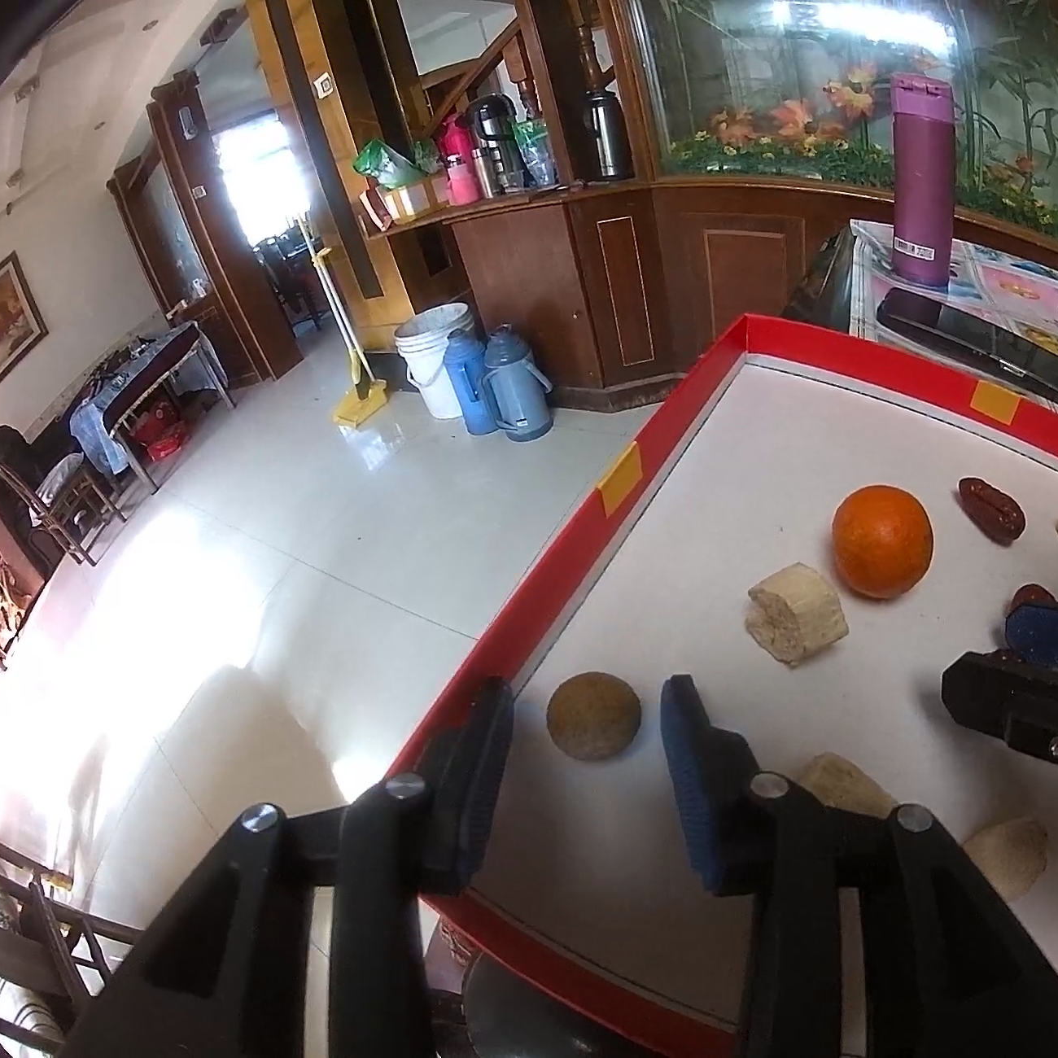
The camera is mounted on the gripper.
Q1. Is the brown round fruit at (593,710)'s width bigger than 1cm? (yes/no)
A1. Yes.

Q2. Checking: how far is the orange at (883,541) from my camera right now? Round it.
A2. 12cm from the camera.

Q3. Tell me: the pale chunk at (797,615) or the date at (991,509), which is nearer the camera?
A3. Pretty sure it's the pale chunk.

